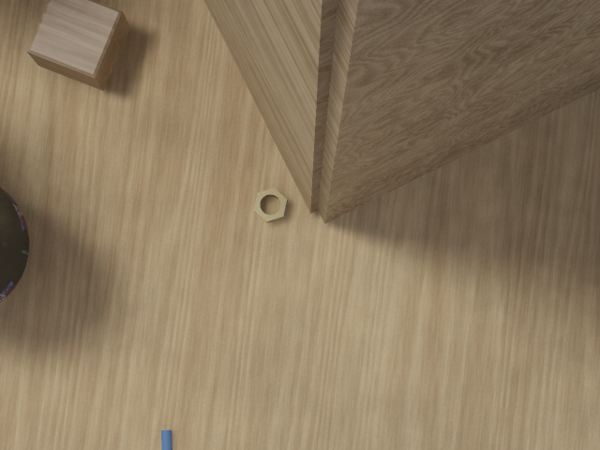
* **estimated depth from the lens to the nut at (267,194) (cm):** 63
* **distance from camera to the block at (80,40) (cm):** 62
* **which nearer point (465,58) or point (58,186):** point (465,58)
